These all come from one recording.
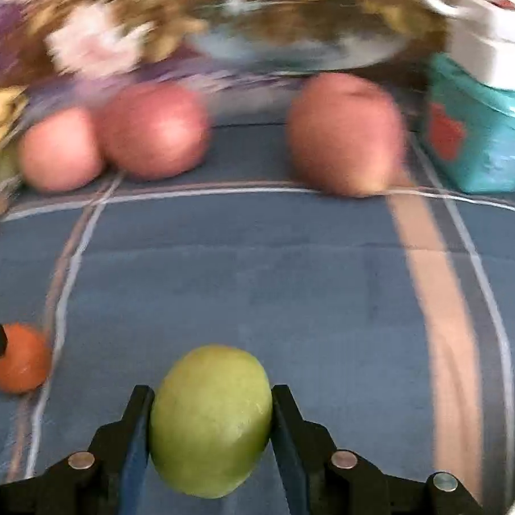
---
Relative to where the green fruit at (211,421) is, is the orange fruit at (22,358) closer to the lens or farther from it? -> farther
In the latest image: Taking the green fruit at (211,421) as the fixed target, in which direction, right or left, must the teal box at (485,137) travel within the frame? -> left
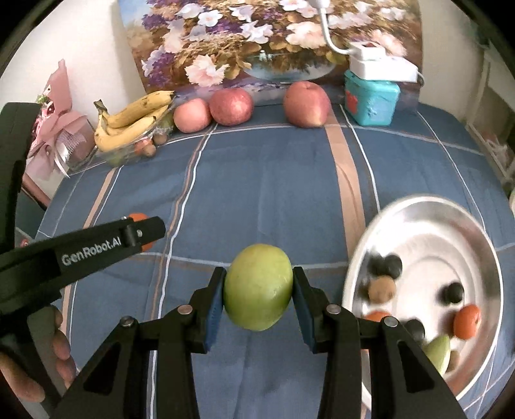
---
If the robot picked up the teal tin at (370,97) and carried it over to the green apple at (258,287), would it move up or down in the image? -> down
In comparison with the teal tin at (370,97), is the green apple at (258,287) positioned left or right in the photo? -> left
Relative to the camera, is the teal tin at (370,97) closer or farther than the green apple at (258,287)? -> farther
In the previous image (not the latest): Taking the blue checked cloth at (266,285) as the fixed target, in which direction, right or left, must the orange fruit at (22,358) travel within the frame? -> right
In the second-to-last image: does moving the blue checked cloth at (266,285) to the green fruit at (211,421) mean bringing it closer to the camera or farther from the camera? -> closer
